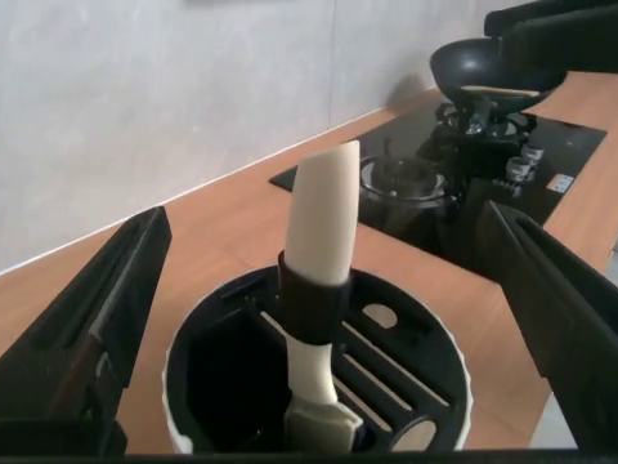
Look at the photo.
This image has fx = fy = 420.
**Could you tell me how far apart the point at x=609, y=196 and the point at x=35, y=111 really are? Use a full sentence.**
The distance from the point at x=609, y=196 to the point at x=35, y=111 is 81.8 cm.

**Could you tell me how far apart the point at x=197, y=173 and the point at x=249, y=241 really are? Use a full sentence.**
The distance from the point at x=197, y=173 to the point at x=249, y=241 is 18.1 cm.

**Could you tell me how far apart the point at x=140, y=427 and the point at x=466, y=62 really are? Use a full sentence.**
The distance from the point at x=140, y=427 to the point at x=466, y=62 is 85.3 cm.

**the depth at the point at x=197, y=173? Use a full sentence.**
The point at x=197, y=173 appears at a camera distance of 65.8 cm.

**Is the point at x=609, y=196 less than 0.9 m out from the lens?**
Yes.

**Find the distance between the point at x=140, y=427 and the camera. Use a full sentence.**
The camera sees the point at x=140, y=427 at a depth of 33.6 cm.

